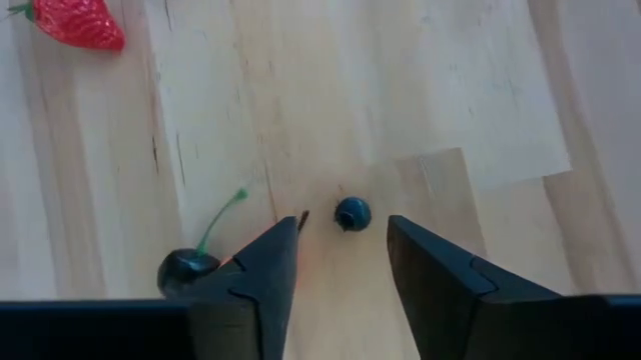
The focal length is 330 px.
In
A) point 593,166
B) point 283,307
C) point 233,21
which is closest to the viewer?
point 283,307

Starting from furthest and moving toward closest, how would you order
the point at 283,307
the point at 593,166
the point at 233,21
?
the point at 233,21 > the point at 593,166 > the point at 283,307

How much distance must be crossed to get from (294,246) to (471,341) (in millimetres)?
48

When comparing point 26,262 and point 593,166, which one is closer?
point 593,166

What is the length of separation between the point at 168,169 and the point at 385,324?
0.123 m

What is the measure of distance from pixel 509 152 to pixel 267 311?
0.412 ft

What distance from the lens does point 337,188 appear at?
0.485 feet

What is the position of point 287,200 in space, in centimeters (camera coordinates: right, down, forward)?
(-1.4, 0.9, 15.0)

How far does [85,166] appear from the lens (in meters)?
0.162

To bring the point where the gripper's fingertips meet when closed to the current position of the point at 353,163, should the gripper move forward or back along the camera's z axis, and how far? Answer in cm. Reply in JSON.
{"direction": "forward", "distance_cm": 3.9}

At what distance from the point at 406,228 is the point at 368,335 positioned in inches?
2.80

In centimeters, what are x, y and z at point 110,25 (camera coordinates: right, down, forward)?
(-9.8, -7.4, 15.4)

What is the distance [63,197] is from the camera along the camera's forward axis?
162 millimetres

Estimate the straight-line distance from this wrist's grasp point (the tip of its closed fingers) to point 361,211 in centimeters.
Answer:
3.5

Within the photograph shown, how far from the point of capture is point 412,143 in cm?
14.5

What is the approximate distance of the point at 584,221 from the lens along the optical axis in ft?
0.445

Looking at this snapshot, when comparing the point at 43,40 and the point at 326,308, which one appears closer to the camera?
the point at 326,308

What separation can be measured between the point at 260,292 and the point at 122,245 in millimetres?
128

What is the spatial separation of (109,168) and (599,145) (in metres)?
0.224

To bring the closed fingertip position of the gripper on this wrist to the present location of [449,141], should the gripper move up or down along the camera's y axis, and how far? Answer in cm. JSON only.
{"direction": "up", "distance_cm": 3.6}

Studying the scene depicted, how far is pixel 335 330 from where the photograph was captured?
144 mm

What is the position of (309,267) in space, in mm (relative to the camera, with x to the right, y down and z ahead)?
(-3, 39, 147)

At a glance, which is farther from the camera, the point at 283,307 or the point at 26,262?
the point at 26,262

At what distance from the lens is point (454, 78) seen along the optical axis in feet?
0.476

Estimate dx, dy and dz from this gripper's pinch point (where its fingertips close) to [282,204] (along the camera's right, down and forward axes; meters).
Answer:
(-0.026, -0.007, 0.041)

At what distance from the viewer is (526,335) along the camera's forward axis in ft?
0.160

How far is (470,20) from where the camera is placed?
0.478 ft
